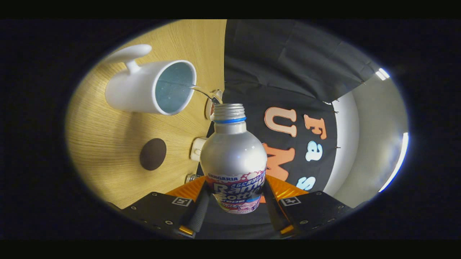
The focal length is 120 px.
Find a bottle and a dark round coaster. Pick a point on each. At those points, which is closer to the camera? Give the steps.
Bottle: at (234, 155), depth ≈ 9.2 cm
Dark round coaster: at (152, 155), depth ≈ 22.7 cm
Depths: 9.2 < 22.7
Closer to the camera: bottle
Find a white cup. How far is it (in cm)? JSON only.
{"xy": [139, 92], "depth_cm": 8.8}
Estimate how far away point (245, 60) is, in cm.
65.0
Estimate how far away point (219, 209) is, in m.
0.732
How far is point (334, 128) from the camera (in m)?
0.858
